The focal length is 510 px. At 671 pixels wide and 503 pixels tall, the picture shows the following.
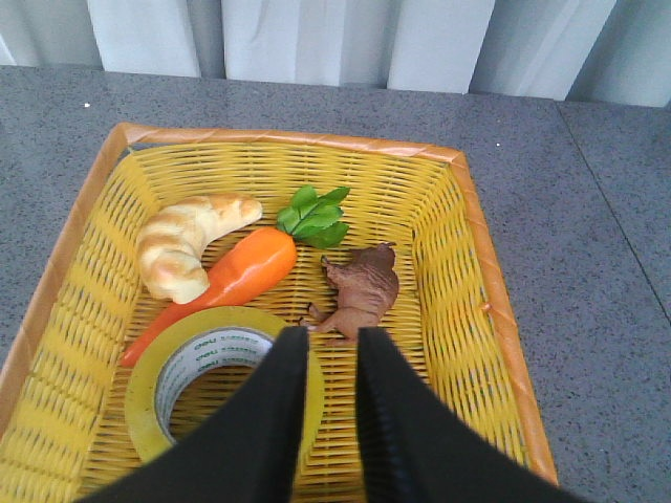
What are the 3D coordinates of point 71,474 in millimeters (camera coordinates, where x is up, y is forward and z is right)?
(-133, 294, -147)

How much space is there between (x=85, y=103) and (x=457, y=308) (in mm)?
413

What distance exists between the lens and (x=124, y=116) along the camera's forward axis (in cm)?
51.6

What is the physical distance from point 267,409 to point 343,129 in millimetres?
484

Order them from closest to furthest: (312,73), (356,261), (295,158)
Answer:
(356,261), (295,158), (312,73)

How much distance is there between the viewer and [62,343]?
0.997ft

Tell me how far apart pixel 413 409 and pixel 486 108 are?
1.857 feet

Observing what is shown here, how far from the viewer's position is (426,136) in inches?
21.58

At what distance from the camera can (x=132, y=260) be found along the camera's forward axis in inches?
14.91

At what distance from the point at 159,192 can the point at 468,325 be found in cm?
25.8

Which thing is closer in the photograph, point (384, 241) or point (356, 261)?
point (356, 261)

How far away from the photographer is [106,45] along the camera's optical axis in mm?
552

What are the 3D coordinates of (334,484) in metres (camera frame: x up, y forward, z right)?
(-0.149, 0.316, 0.002)

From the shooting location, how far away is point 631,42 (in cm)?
57.3

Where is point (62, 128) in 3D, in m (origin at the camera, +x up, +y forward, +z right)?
(0.106, 0.495, -0.256)

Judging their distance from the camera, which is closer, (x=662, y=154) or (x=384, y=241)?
(x=384, y=241)

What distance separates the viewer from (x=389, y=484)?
0.07 meters

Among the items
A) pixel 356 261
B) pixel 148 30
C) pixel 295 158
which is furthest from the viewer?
pixel 148 30

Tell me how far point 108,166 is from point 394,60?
1.071 ft

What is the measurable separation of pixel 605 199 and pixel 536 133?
4.11 inches

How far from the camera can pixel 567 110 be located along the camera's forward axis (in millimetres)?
603

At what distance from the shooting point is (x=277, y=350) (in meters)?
0.10

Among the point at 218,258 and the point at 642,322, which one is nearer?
the point at 218,258
